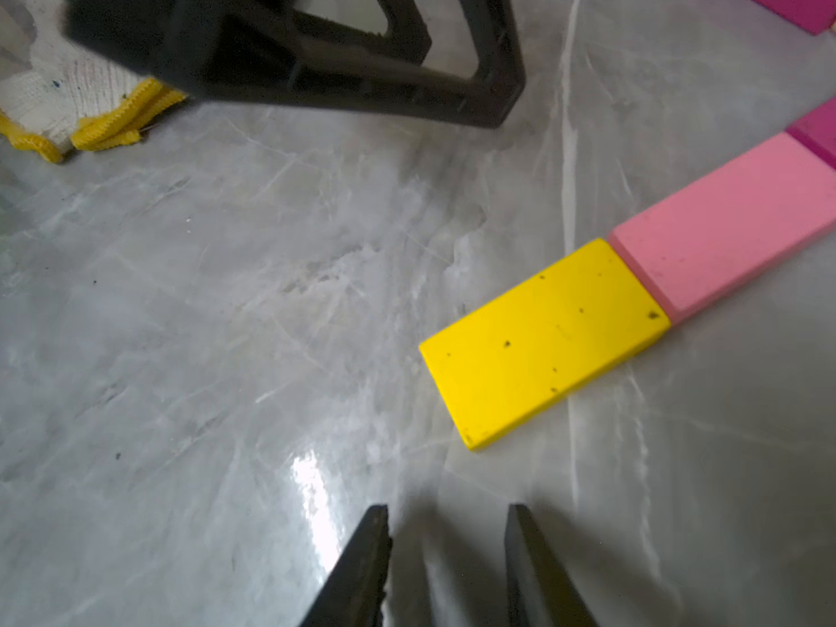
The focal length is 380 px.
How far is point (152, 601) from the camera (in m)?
0.11
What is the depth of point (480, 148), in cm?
14.9
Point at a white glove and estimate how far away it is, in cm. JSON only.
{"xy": [62, 104], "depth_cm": 18.5}
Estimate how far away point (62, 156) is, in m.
0.19
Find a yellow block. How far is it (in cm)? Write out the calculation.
Pixel: (543, 340)
Opposite edges: (444, 400), (639, 281)
Size in the image = √((639 - 444)² + (400 - 281)²) = 228 px
Actual size ≈ 6.0 cm
Depth = focal length × actual size / size in the image = 380 × 6.0 / 228 = 10.0 cm
